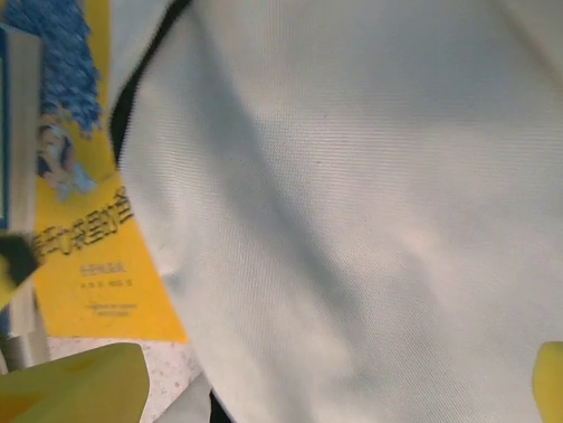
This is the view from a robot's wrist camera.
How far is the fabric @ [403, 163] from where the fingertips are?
6.7 centimetres
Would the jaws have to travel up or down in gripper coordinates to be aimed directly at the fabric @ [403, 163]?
up
